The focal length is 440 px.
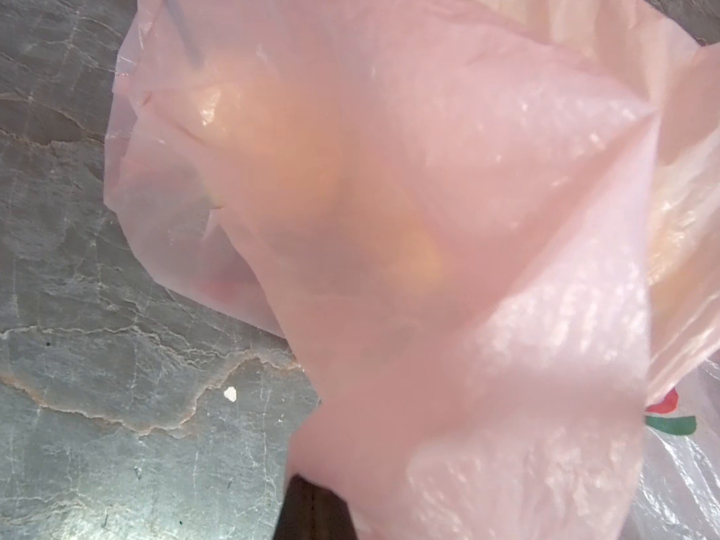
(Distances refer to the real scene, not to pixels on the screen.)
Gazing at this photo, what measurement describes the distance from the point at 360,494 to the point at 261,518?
0.479 feet

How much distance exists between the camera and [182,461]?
0.197 m

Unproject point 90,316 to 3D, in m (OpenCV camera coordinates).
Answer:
(-0.118, 0.019, 0.183)

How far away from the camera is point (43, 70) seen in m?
0.180

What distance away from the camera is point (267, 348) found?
21.8 centimetres

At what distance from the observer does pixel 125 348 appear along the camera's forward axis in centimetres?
18.9

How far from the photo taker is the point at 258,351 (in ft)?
0.707

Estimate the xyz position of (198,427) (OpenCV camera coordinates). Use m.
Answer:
(-0.075, 0.067, 0.201)

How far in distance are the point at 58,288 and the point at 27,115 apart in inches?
2.84

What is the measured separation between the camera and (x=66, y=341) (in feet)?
0.586

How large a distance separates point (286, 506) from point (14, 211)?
0.562 ft

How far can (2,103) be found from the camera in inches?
6.78

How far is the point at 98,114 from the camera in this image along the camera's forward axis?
0.189 m

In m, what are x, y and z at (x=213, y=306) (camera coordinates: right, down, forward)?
(-0.070, 0.016, 0.205)

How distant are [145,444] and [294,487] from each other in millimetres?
133

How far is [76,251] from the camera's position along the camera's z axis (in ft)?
0.598
